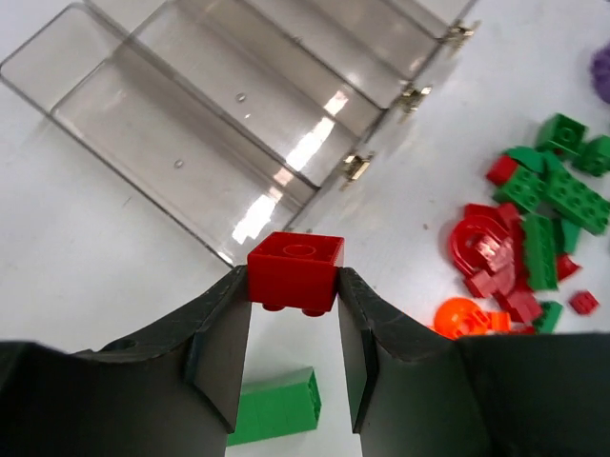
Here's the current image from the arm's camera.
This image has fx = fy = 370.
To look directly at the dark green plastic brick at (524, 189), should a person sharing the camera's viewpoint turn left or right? Right.
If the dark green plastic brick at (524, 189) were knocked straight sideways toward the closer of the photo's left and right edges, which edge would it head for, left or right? Right.
